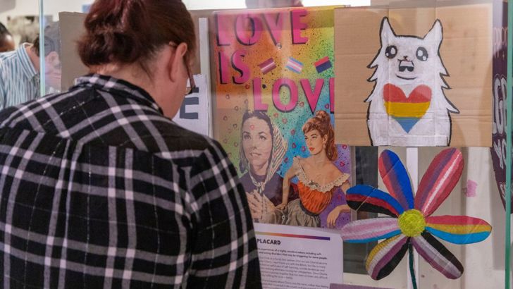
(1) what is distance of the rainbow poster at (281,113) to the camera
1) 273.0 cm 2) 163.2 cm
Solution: 1
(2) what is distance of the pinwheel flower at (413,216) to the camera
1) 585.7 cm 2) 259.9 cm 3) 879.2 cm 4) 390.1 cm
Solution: 2
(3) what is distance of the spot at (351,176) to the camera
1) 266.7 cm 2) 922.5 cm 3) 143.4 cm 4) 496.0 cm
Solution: 1
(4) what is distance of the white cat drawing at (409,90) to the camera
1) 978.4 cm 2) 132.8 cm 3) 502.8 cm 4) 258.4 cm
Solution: 4
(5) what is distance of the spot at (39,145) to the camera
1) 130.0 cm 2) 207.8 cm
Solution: 2
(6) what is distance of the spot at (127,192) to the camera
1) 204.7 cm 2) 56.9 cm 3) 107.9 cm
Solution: 1
